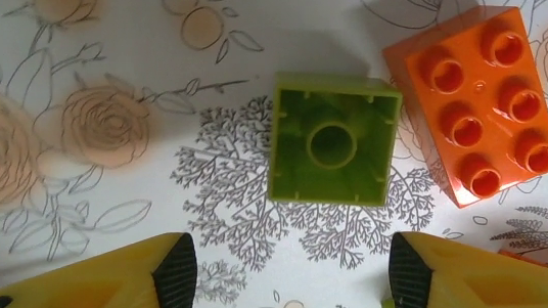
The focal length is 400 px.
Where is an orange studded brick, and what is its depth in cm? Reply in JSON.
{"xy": [481, 115], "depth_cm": 10.6}
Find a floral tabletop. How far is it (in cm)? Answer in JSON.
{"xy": [108, 13], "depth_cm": 11.3}
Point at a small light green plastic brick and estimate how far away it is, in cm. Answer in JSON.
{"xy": [332, 140], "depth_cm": 10.8}
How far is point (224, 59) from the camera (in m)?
0.118
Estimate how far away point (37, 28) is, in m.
0.113
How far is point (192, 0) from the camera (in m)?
0.113
